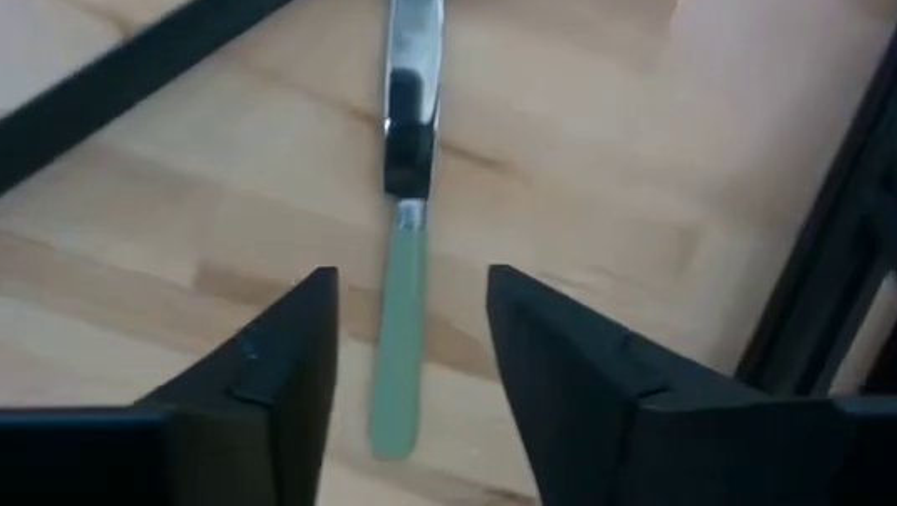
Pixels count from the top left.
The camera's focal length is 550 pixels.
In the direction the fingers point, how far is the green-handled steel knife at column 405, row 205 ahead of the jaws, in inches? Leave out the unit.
3.7
